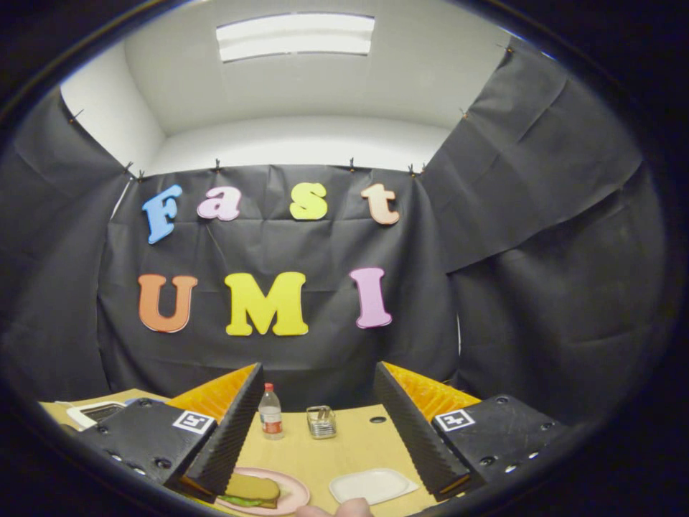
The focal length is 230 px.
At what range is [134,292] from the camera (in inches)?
28.41

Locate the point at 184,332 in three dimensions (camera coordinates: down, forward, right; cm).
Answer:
(35.9, 75.7, -67.4)

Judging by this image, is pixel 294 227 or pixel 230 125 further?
pixel 230 125

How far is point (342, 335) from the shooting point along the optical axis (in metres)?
0.929

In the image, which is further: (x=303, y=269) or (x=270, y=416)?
(x=303, y=269)

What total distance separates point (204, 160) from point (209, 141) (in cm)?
29.9

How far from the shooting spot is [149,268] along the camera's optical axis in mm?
803

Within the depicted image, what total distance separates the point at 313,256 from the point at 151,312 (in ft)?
2.717

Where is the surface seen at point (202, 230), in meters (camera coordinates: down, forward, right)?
(-0.157, 0.954, -0.677)

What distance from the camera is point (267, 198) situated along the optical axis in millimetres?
1096

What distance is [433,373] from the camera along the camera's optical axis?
35.53 inches

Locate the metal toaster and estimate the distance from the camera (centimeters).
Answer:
[321, 421], 47.7 centimeters

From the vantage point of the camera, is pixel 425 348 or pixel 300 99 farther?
pixel 300 99

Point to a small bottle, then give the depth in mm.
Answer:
(270, 411), 447 mm

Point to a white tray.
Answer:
(371,485)

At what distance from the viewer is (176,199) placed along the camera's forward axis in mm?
970

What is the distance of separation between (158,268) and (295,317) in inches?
27.97

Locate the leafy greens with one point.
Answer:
[238,500]

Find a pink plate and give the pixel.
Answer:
[291,495]

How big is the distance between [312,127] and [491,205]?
5.392 feet

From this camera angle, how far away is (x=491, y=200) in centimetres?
80.6

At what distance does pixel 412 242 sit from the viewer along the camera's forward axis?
1.140 meters

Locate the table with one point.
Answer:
[356, 449]
